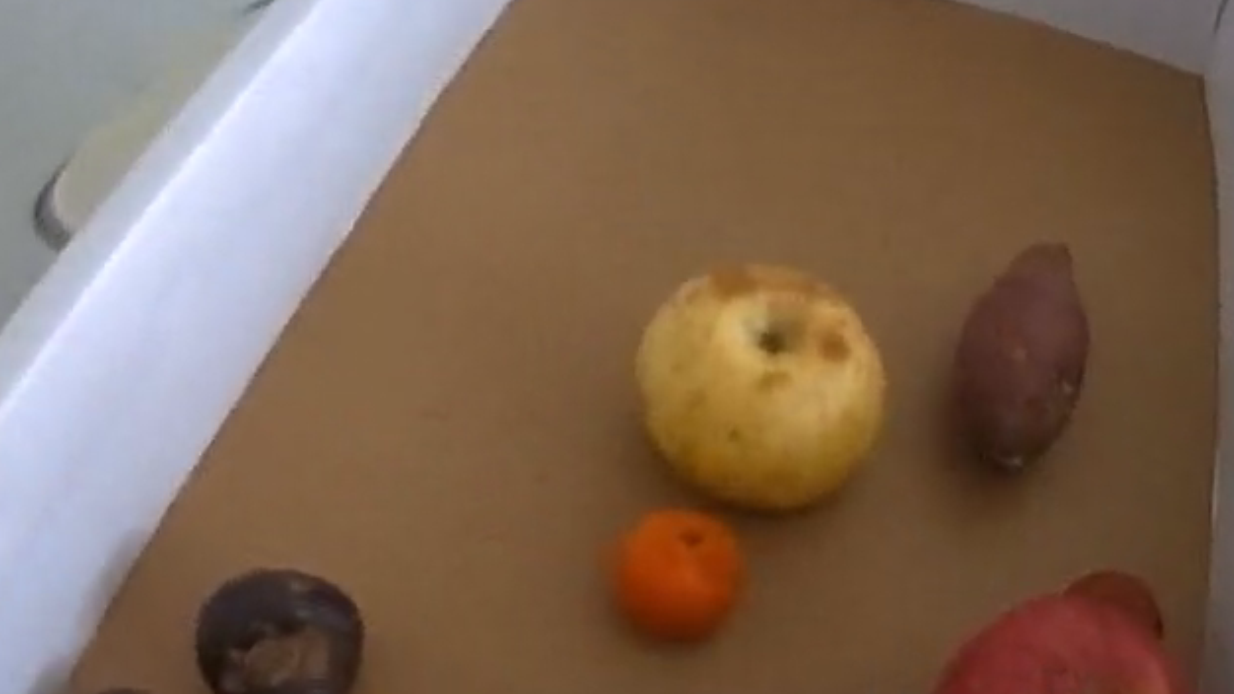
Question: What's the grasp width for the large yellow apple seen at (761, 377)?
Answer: For the large yellow apple seen at (761, 377), the width is 6.4 cm.

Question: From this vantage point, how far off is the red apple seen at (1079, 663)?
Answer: Seen from the camera, the red apple seen at (1079, 663) lies at a depth of 24.5 cm.

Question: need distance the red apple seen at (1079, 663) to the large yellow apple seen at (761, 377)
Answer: The estimated distance from the large yellow apple seen at (761, 377) to the red apple seen at (1079, 663) is 10.7 cm.

